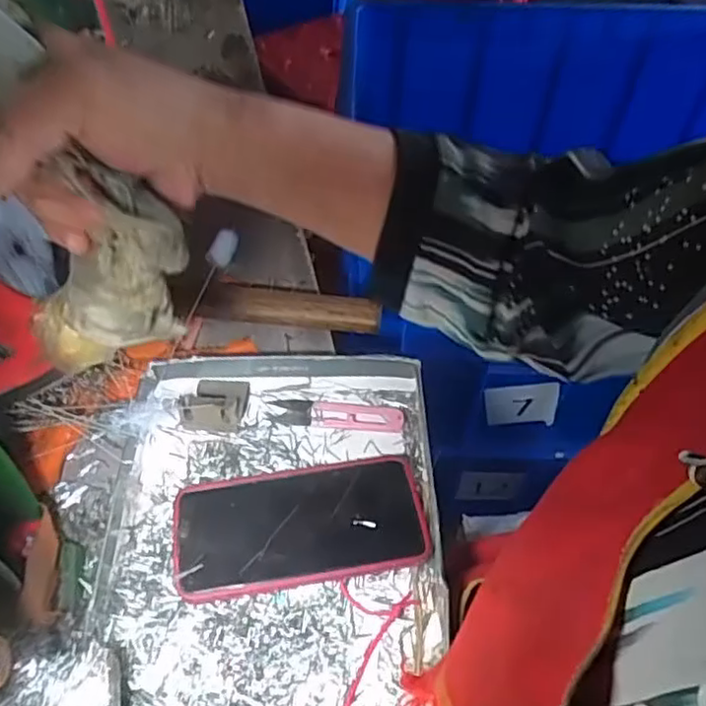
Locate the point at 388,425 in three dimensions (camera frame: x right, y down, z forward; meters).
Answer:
(0.026, 0.055, 0.489)

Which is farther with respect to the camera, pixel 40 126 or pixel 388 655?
pixel 388 655

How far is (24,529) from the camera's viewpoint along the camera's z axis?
1.328 ft

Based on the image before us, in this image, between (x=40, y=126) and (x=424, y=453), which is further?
(x=424, y=453)

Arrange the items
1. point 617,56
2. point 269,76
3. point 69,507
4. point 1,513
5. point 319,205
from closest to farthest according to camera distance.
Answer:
1. point 319,205
2. point 1,513
3. point 69,507
4. point 617,56
5. point 269,76

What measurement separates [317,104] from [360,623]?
3.259ft

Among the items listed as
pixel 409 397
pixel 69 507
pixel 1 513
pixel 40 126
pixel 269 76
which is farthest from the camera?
pixel 269 76

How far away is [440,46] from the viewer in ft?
2.795

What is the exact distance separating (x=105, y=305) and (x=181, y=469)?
0.178m

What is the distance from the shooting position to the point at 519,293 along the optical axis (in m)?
0.358

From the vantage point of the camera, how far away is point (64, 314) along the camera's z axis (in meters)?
0.334

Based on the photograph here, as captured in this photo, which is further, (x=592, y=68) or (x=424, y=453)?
(x=592, y=68)

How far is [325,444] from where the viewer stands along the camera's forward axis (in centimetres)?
47.9

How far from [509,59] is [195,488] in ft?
2.378

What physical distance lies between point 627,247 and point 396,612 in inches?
9.99

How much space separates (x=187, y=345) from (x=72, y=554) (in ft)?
0.634

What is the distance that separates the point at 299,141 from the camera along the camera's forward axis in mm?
293

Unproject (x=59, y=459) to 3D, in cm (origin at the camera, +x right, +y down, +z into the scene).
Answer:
(-21.0, 7.7, 46.4)

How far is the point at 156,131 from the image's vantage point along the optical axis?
25.3 centimetres

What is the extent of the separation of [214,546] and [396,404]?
0.176m

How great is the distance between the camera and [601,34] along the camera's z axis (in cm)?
85.5

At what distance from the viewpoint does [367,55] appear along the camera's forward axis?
2.877ft

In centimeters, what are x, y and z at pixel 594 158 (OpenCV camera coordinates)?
(13.5, -10.9, 36.2)
